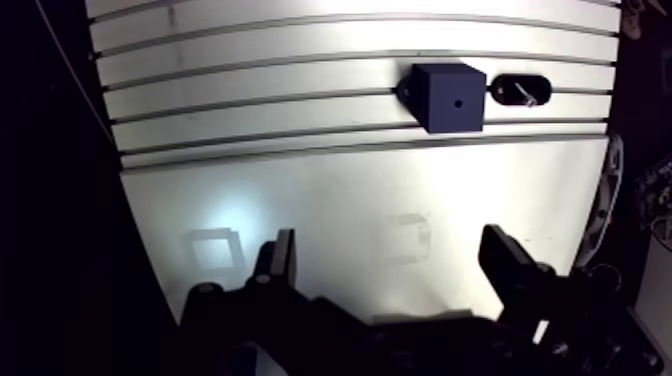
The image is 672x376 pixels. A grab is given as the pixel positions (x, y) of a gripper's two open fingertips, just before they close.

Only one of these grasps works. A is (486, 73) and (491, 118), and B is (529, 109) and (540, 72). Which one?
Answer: B

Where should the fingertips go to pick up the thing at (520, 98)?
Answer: [[527, 71], [527, 116]]

